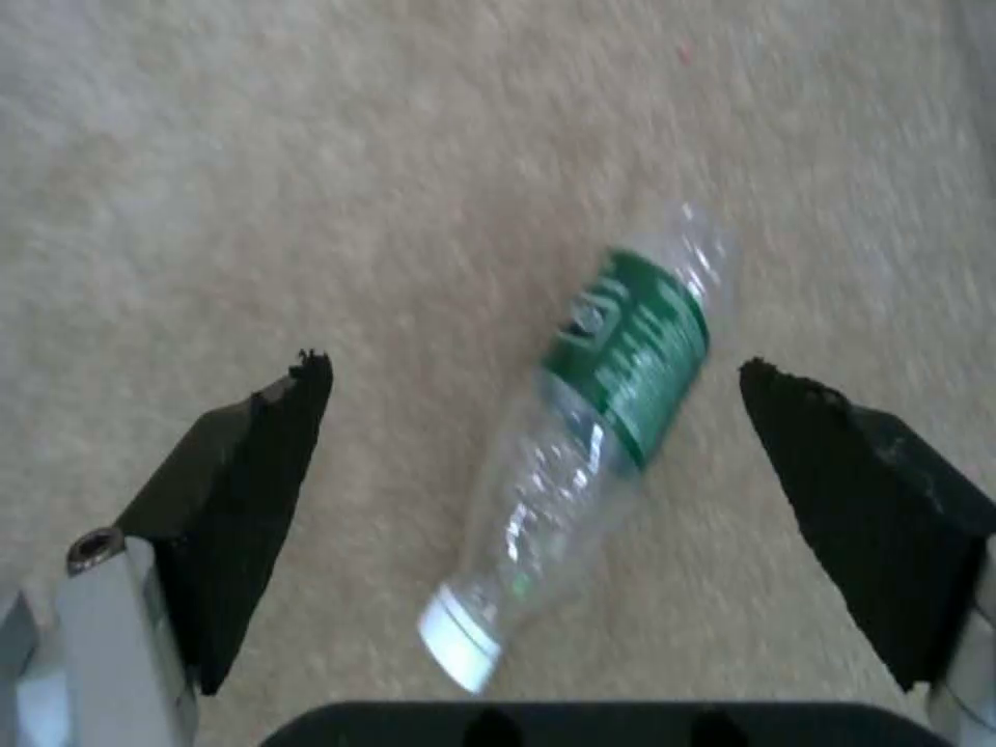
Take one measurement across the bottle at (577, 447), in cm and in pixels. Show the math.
Actual size ≈ 5.9 cm
Endpoints: (507, 412), (639, 478)
Size in pixels = √((639 − 507)² + (478 − 412)²) = 148 px
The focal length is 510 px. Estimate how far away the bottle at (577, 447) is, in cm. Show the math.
Depth = focal length × actual size / size in pixels = 510 × 5.9 / 148 = 20.3 cm
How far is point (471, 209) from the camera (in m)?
0.274
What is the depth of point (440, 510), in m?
0.245
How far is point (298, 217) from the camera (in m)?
0.269
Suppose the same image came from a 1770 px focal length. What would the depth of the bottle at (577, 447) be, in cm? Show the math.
Depth = focal length × actual size / size in pixels = 1770 × 5.9 / 148 = 70.6 cm
